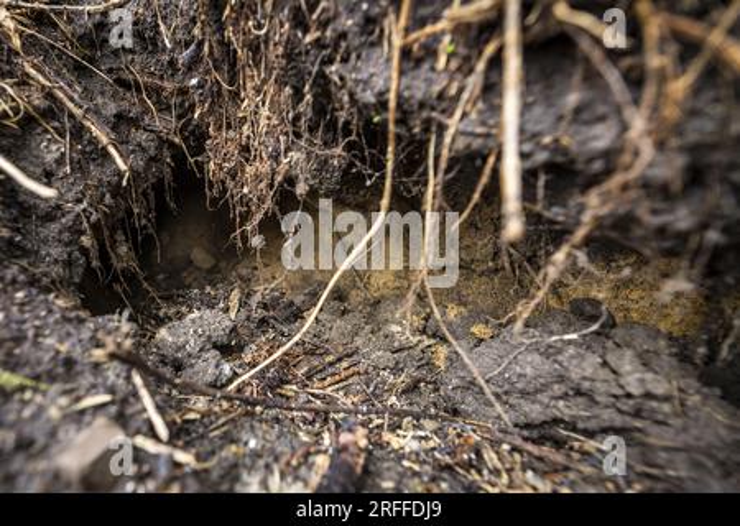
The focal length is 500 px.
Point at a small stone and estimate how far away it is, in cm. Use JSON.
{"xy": [91, 457], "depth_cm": 14.9}
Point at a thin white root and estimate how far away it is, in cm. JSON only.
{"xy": [466, 357], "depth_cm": 21.4}
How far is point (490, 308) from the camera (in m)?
0.27
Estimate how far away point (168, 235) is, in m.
0.31
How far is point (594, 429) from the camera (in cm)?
19.5
